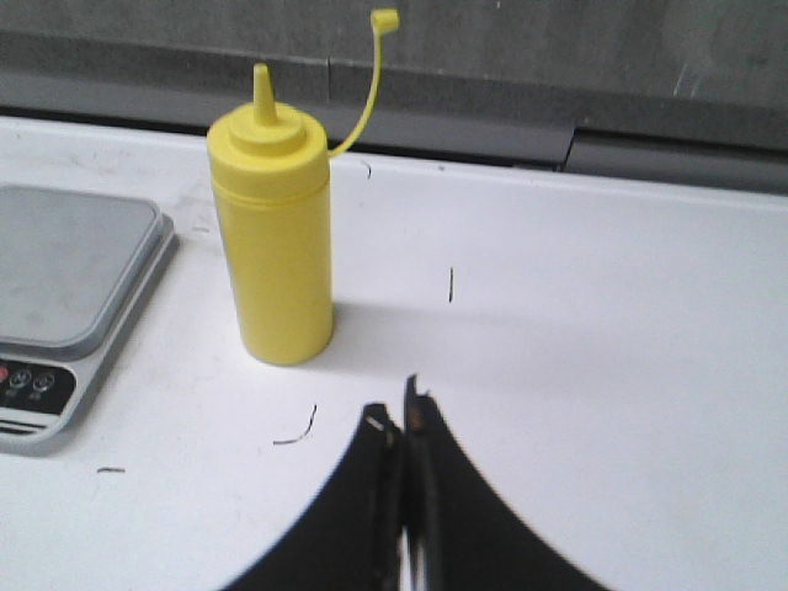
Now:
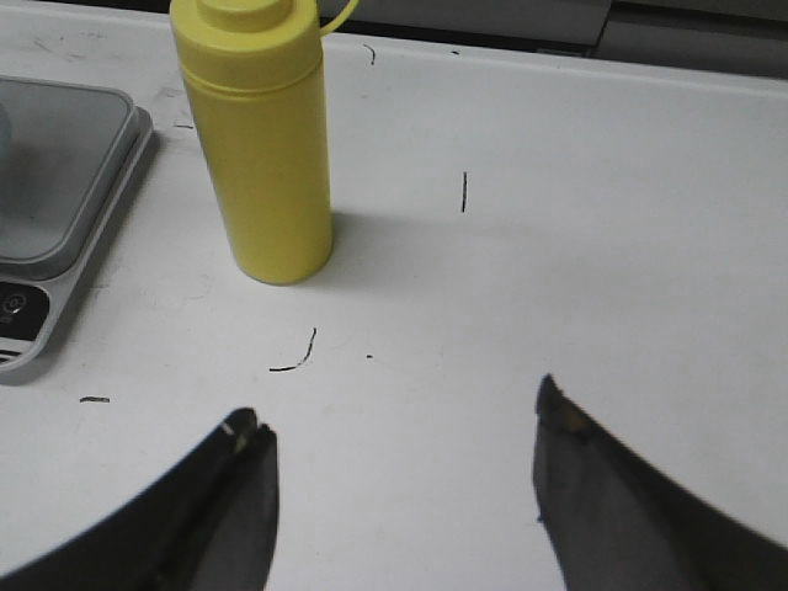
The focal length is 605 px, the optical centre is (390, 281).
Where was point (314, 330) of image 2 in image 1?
[315, 407]
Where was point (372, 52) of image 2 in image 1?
[369, 168]
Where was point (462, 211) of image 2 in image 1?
[449, 301]
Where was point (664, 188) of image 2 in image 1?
[627, 284]
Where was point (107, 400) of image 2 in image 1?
[123, 471]
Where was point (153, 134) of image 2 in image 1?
[174, 236]
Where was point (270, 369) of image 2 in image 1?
[274, 442]
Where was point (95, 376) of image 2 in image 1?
[112, 450]
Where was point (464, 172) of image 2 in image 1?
[451, 268]
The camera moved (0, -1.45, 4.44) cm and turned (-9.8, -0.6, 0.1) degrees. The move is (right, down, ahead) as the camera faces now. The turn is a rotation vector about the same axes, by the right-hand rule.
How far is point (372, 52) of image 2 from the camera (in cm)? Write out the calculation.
Same point in image 1: (369, 168)
Lens distortion: small
Without the rotation = (369, 168) rotated by (9.8, 0.6, -0.1) degrees = (374, 56)
Parallax in y = 56 - 52 = 4 px, too small to triangulate
Estimated depth ≈ 50.7 cm
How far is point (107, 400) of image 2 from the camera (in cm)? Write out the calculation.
Same point in image 1: (123, 471)
Lens distortion: small
Without the rotation = (123, 471) rotated by (9.8, 0.6, -0.1) degrees = (141, 362)
Parallax in y = 362 - 400 = -38 px
Pixels from centre = 362 - 281 = 81 px
Depth = (focal length × move down - pixels from centre × move ahead) / parallax = (605 × (-1.45) - 81 × 4.44) / (-38) = (-877.25 - 359.64) / (-38) = -1236.89 / (-38) = 32.5 cm
